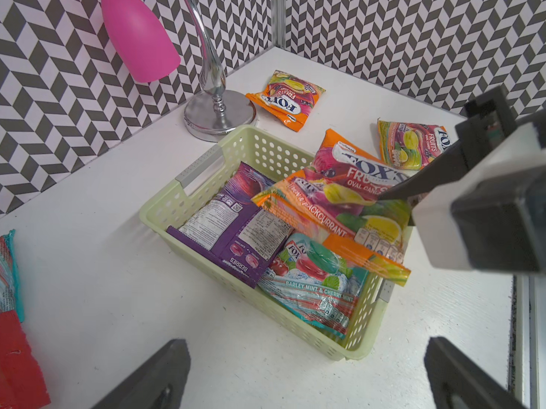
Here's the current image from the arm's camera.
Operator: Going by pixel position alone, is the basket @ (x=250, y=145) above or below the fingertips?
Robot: Above
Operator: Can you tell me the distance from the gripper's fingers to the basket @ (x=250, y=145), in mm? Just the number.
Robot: 383
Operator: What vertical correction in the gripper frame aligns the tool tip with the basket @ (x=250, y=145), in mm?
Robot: down by 33
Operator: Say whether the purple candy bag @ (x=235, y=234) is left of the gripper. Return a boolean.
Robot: True
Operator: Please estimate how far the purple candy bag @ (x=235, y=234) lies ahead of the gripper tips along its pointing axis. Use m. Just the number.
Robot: 0.224
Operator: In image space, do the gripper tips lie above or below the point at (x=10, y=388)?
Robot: Above
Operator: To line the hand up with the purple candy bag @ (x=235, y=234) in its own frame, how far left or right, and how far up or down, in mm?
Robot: left by 77, then down by 108
